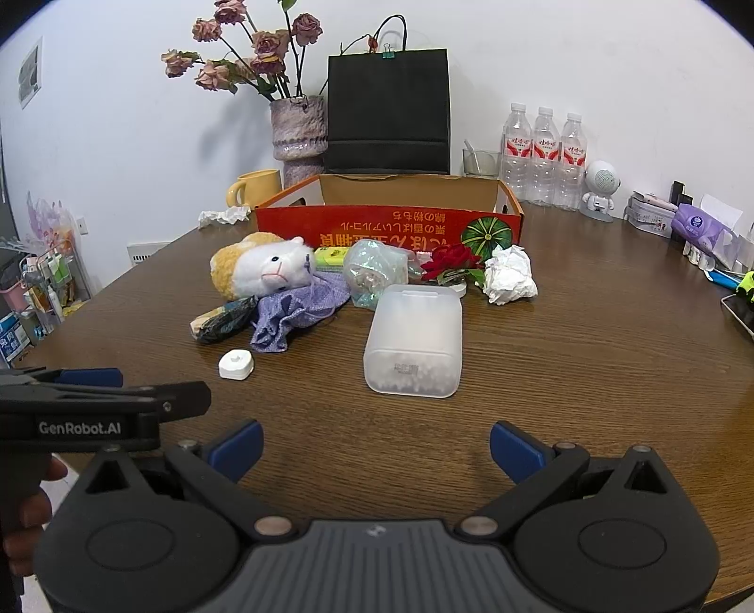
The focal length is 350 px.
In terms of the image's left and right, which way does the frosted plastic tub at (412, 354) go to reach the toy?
Left.
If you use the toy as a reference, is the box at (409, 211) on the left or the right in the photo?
Right.
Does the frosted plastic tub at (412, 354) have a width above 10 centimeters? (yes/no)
No.
